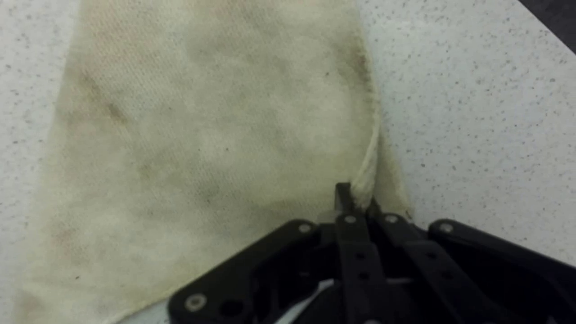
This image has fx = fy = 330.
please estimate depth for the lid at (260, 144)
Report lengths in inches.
not in the image
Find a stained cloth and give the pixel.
(216, 117)
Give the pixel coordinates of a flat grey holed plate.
no flat grey holed plate visible
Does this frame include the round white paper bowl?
no
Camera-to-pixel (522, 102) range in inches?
around 7.5 inches
